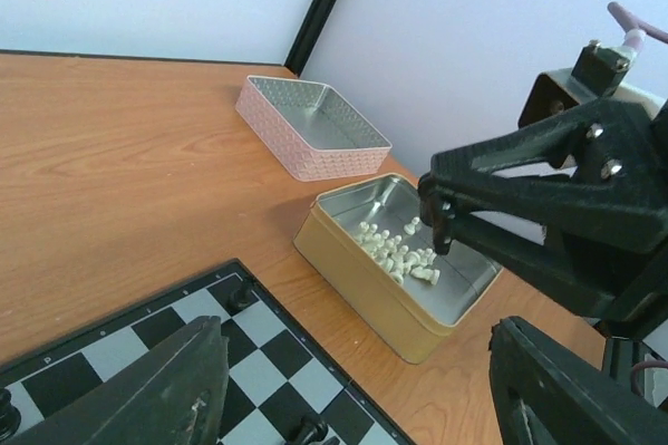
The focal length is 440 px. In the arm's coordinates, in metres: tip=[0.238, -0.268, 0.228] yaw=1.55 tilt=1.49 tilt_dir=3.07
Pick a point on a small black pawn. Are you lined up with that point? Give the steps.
Small black pawn: at (313, 426)
Spot straight below the gripper: below the image
Error right in the image ≈ 0.063 m
Error up in the image ≈ 0.096 m
Image right, in the arm's axes = (cos(yaw), sin(yaw)) = (cos(1.55), sin(1.55)) = (0.021, 1.000)
Image up, in the arm's axes = (-sin(yaw), cos(yaw)) = (-1.000, 0.021)
Move = error right · image right + error up · image up = 0.063 · (0.021, 1.000) + 0.096 · (-1.000, 0.021) = (-0.095, 0.065) m
Target = tip + move = (0.238, -0.268) + (-0.095, 0.065) = (0.143, -0.203) m
Length of the move = √((-0.095)² + 0.065²) = 0.115 m
Lined up (within 0.02 m)? 0.115 ≥ 0.02, so no
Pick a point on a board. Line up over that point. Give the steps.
Board: at (283, 375)
Spot straight below the gripper: below the image
Error right in the image ≈ 0.042 m
Error up in the image ≈ 0.137 m
Image right, in the arm's axes = (cos(yaw), sin(yaw)) = (cos(1.55), sin(1.55)) = (0.021, 1.000)
Image up, in the arm's axes = (-sin(yaw), cos(yaw)) = (-1.000, 0.021)
Move = error right · image right + error up · image up = 0.042 · (0.021, 1.000) + 0.137 · (-1.000, 0.021) = (-0.136, 0.045) m
Target = tip + move = (0.238, -0.268) + (-0.136, 0.045) = (0.102, -0.223) m
Length of the move = √((-0.136)² + 0.045²) = 0.143 m
Lined up before the move (within 0.02 m)? 0.143 ≥ 0.02, so no
